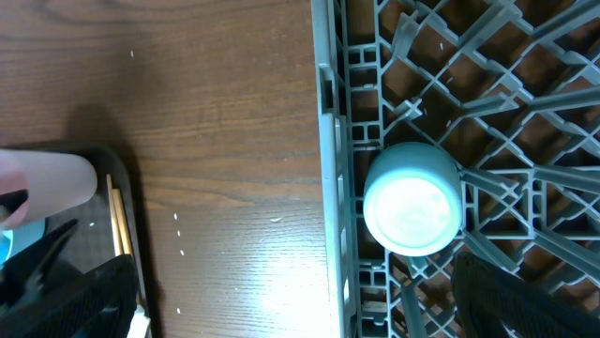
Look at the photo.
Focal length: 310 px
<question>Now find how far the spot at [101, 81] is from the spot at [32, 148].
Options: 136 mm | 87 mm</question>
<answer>136 mm</answer>
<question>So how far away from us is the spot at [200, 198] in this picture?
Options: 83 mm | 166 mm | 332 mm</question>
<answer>332 mm</answer>
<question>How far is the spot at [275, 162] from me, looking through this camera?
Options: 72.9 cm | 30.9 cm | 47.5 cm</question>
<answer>30.9 cm</answer>
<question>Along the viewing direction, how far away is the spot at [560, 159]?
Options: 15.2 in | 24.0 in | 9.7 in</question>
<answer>9.7 in</answer>
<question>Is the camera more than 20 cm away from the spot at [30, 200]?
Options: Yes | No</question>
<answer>Yes</answer>
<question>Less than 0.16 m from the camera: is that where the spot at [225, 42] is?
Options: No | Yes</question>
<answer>No</answer>
